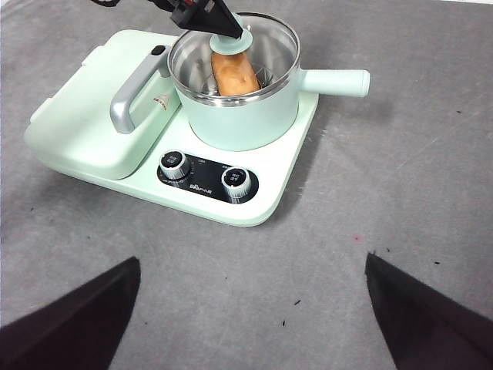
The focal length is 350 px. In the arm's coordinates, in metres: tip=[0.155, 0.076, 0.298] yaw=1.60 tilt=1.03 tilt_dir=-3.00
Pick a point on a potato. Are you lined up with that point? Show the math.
Potato: at (235, 73)
Going straight down, the gripper lands: below the image
Gap right in the image ≈ -0.044 m
Gap up in the image ≈ 0.296 m
Image right, in the arm's axes = (cos(yaw), sin(yaw)) = (cos(1.60), sin(1.60)) = (-0.029, 1.000)
Image up, in the arm's axes = (-sin(yaw), cos(yaw)) = (-1.000, -0.029)
Move = gap right × image right + gap up × image up = -0.044 × (-0.029, 1.000) + 0.296 × (-1.000, -0.029) = (-0.295, -0.053) m
New position = tip + move = (0.155, 0.076) + (-0.295, -0.053) = (-0.140, 0.023) m
Distance to move = √((-0.295)² + (-0.053)²) = 0.300 m
Lined up (within 0.02 m)? 0.300 ≥ 0.02, so no
